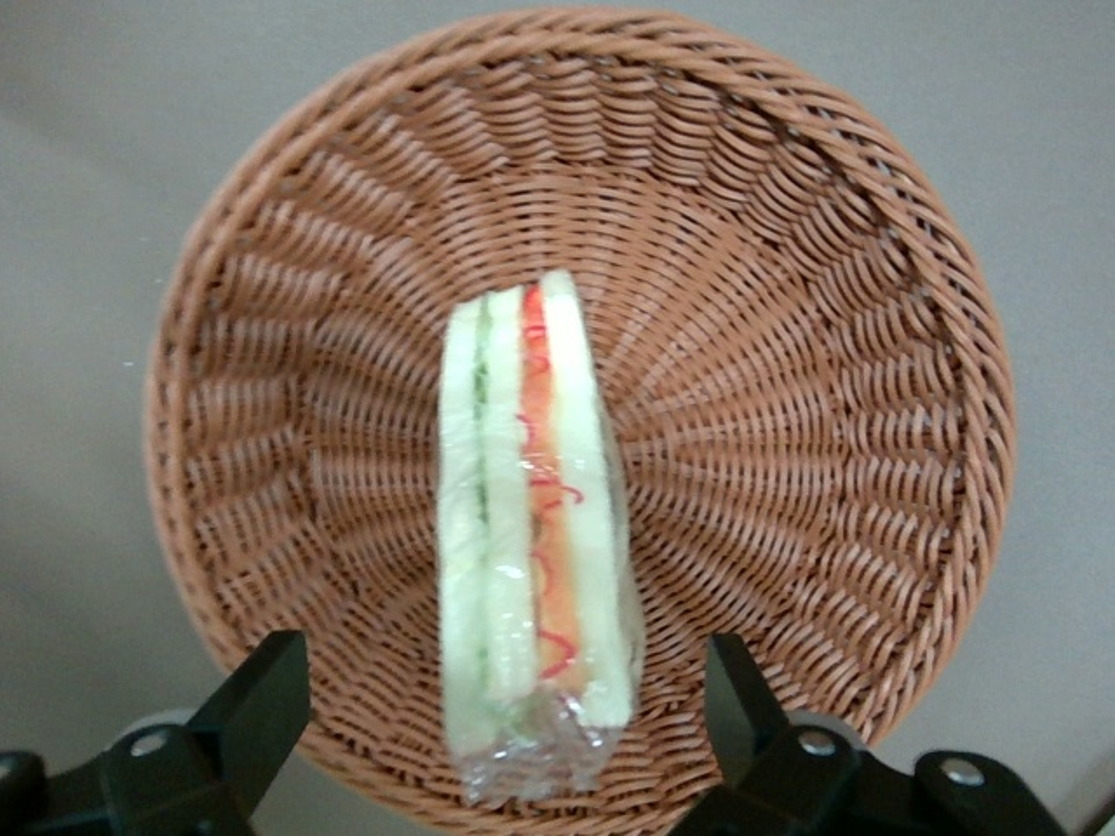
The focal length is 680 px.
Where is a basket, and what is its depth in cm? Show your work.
Pixel: (837, 262)
Edge pixels: (181, 590), (971, 252)
Size in the image = √((971 − 181)² + (590 − 252)²) = 859 px
True size ≈ 29.1 cm
Depth = focal length × true size / size in the image = 680 × 29.1 / 859 = 23.0 cm
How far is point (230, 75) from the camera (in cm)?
26.3
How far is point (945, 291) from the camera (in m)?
0.21
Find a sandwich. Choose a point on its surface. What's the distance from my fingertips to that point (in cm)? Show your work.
Where the fingertips would meet: at (512, 643), depth ≈ 16.3 cm
Sandwich: at (528, 542), depth ≈ 18.3 cm
Ahead = object depth − fingertip depth = 18.3 − 16.3 = 2.0 cm
Right of the fingertips ≈ 0.3 cm
Down from the fingertips ≈ -2.1 cm
Straight-line distance = √(ahead² + right² + down²) = √(2.0² + 0.3² + (-2.1)²) = 2.9 cm
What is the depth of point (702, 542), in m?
0.27
